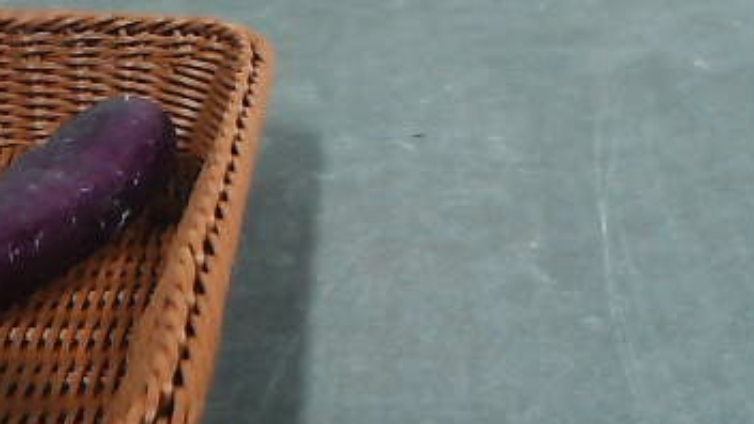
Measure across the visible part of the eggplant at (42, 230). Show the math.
Real span: about 4.1 cm
Edge pixels: (2, 172), (68, 267)
Apparent span = sqrt((68 - 2)^2 + (267 - 172)^2) = 116 px
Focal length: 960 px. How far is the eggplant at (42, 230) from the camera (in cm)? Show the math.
Distance from the camera = focal length * real span / apparent span = 960 * 4.1 / 116 = 33.9 cm
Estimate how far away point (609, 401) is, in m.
0.331
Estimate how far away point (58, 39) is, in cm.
40.9
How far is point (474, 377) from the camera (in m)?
0.336
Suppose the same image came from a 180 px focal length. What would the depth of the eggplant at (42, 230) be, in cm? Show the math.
Distance from the camera = focal length * real span / apparent span = 180 * 4.1 / 116 = 6.4 cm
